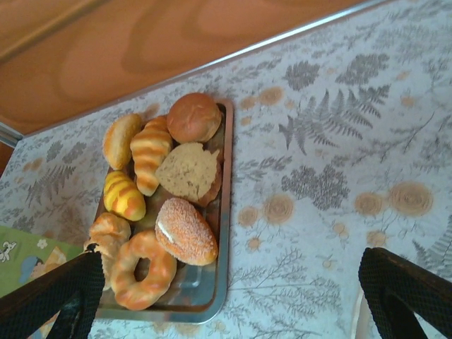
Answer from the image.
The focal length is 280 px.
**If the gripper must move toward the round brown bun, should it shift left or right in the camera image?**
Left

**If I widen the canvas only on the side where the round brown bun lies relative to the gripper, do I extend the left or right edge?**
Left

